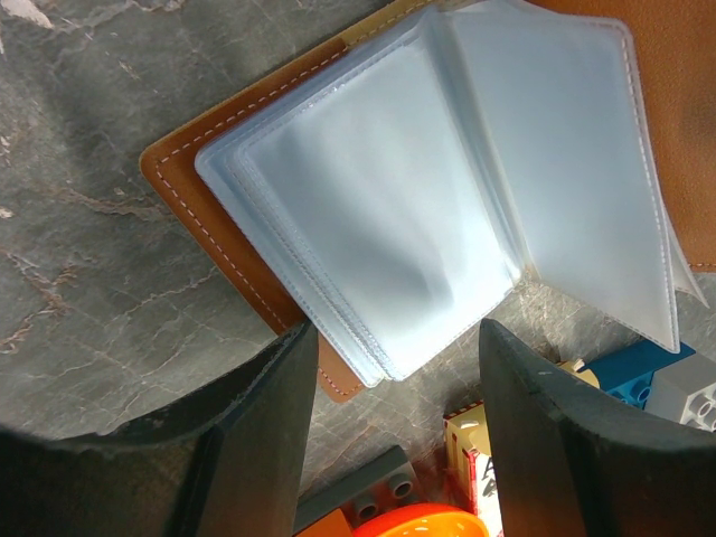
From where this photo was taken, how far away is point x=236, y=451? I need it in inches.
3.1 inches.
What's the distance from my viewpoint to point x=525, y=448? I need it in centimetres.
9.1 centimetres.
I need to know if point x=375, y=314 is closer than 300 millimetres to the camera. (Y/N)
Y.
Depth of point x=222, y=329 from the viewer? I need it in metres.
0.146 metres.
